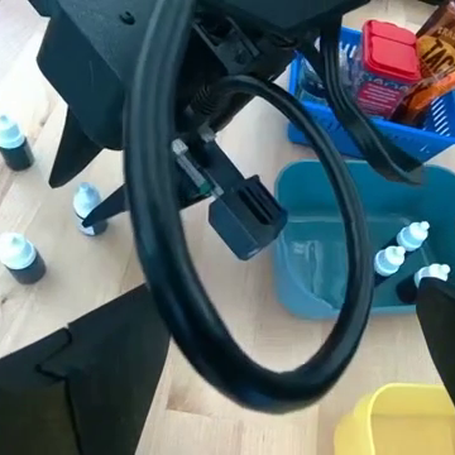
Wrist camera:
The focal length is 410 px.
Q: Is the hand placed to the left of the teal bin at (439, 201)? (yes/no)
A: Yes
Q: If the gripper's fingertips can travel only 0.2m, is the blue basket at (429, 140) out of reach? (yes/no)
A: Yes
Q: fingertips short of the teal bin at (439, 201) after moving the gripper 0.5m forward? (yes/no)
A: No
